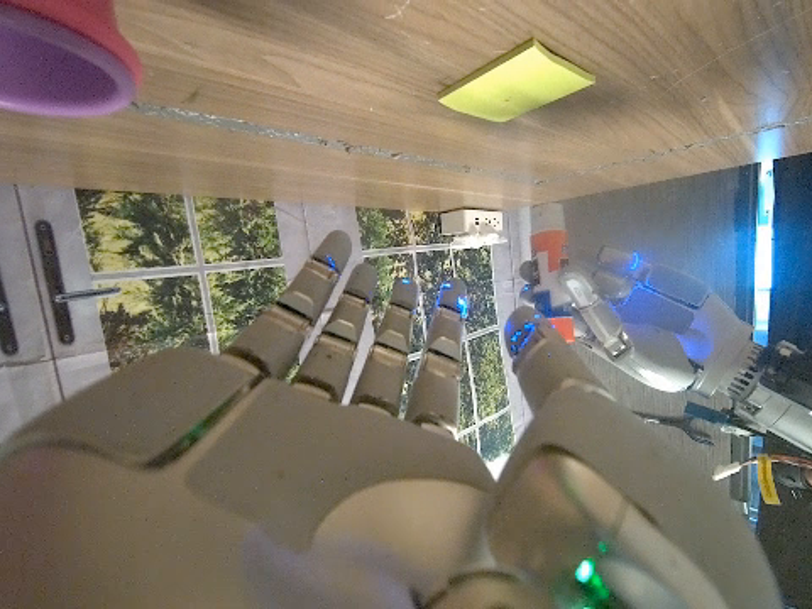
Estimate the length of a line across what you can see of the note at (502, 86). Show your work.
Physical size ≈ 8.2 cm
Opposite edges: (451, 109), (566, 60)
Size in pixels = sqrt((566 - 451)^2 + (109 - 60)^2) = 125 px
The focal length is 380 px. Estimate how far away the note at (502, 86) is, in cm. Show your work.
Depth = focal length * physical size / size in pixels = 380 * 8.2 / 125 = 24.9 cm
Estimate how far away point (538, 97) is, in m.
0.275
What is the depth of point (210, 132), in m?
0.302
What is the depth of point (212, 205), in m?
0.525
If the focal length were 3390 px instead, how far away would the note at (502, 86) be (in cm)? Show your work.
Depth = focal length * physical size / size in pixels = 3390 * 8.2 / 125 = 222.4 cm
